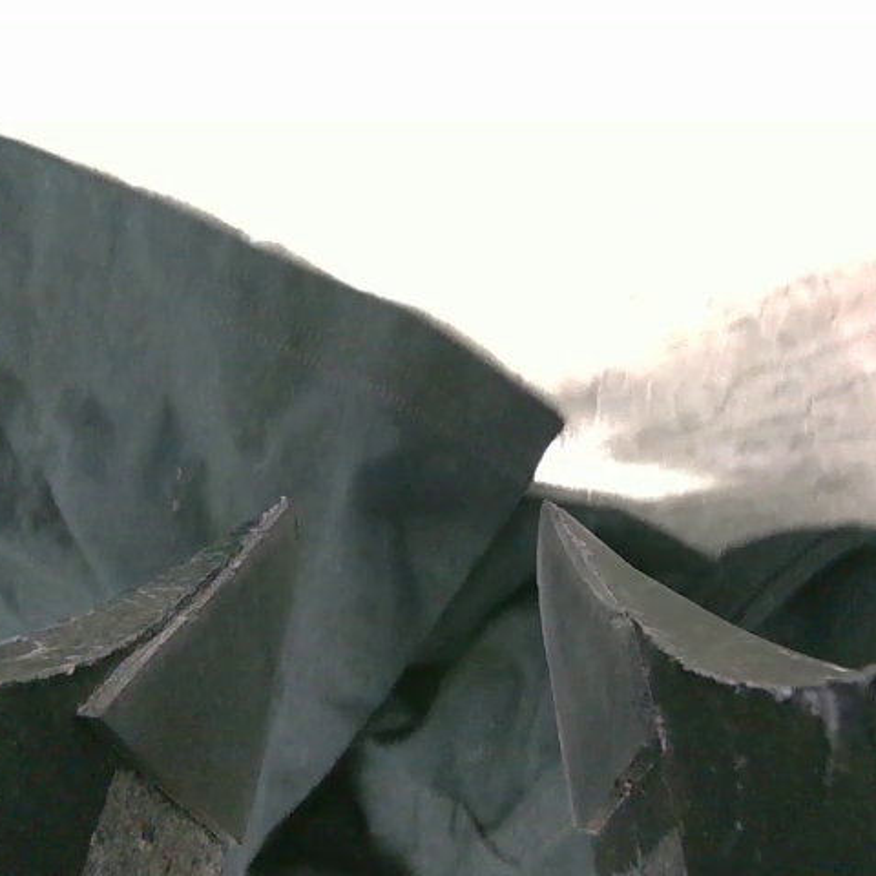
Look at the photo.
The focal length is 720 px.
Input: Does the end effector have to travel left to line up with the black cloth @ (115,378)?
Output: yes
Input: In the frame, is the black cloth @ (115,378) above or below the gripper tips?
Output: above
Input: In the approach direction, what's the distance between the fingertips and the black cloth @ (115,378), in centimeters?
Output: ~5.7 cm
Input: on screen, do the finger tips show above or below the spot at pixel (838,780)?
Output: above
